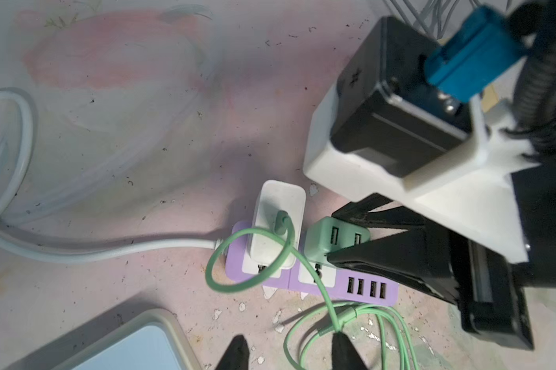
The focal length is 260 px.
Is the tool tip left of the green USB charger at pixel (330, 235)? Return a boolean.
True

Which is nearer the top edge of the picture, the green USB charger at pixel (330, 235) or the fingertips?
The green USB charger at pixel (330, 235).

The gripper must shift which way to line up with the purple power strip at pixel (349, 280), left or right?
Right.

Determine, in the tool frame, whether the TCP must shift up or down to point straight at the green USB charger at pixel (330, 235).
Down.

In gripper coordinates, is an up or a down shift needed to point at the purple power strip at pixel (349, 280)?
Down.

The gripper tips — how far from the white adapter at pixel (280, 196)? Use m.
0.119 meters.

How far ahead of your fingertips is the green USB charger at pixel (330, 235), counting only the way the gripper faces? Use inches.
3.9 inches.

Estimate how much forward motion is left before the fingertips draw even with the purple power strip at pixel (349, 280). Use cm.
10.4 centimeters.

